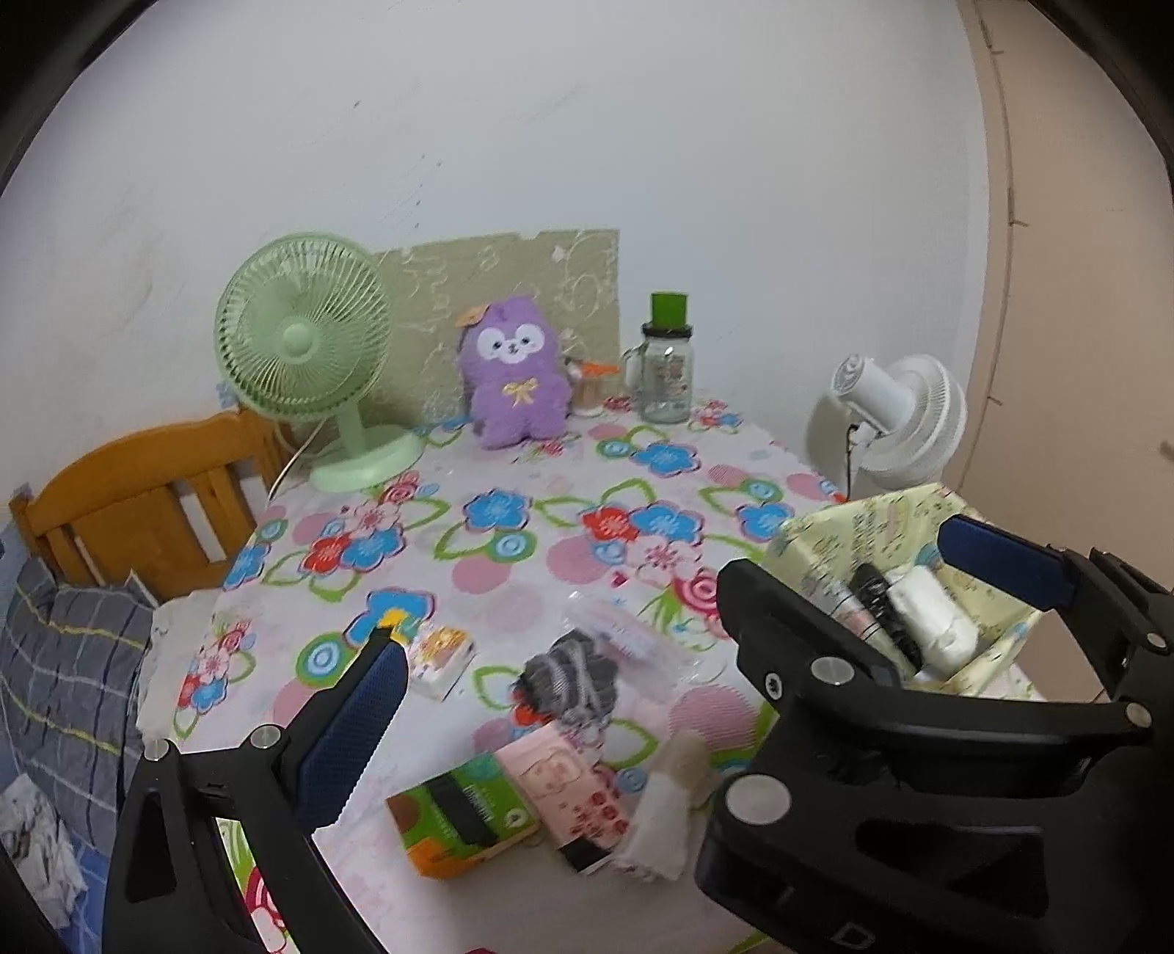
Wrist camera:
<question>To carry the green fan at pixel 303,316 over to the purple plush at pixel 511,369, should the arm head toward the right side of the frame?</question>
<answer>yes</answer>
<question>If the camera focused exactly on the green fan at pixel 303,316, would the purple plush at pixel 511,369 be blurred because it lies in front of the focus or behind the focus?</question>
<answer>behind the focus</answer>
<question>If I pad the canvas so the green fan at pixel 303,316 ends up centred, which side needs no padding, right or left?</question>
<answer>right</answer>
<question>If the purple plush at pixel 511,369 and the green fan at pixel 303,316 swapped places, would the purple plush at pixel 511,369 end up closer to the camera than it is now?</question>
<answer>yes</answer>
